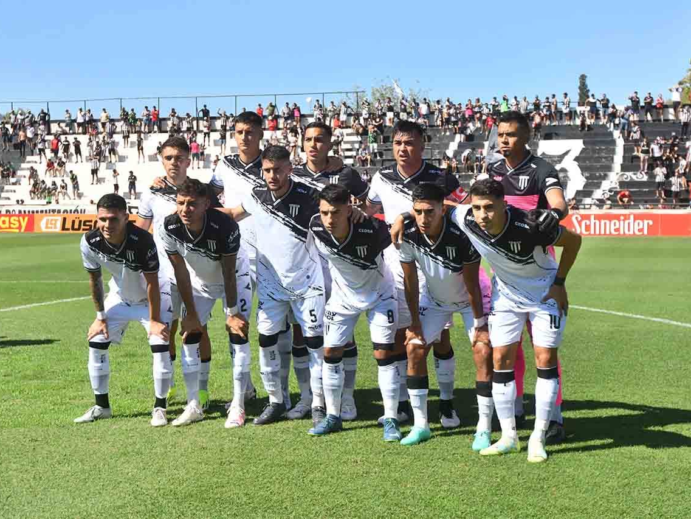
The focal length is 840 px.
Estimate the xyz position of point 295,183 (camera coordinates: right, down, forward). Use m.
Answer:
(-0.49, -0.74, 8.22)

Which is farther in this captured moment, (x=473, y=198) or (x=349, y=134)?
(x=349, y=134)

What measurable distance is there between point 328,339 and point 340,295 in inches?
16.4

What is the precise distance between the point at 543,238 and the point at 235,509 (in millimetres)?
3113

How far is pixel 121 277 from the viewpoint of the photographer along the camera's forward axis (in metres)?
8.24

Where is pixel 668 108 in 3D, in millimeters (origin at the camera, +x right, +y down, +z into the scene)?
(18520, -8634, 48449)

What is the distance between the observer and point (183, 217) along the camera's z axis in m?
7.88

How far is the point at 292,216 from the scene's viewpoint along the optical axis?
8.09 m

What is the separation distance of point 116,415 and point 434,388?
11.5 ft

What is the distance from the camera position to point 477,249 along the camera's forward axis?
7004 millimetres

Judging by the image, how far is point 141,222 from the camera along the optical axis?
29.1ft

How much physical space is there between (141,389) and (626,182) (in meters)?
38.8

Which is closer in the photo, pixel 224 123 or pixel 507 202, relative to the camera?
pixel 507 202

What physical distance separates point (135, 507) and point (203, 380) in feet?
10.3

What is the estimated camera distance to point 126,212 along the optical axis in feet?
26.0

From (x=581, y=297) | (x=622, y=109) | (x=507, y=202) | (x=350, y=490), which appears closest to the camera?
(x=350, y=490)

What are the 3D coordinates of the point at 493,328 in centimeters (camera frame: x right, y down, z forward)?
(123, 57, 701)

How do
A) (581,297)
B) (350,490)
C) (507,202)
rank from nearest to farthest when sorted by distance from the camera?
(350,490)
(507,202)
(581,297)

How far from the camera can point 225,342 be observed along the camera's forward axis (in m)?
12.6

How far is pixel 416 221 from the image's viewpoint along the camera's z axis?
7.23 m

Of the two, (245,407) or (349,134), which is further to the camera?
(349,134)

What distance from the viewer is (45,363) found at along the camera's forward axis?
10946mm

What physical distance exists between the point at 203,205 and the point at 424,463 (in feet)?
10.3
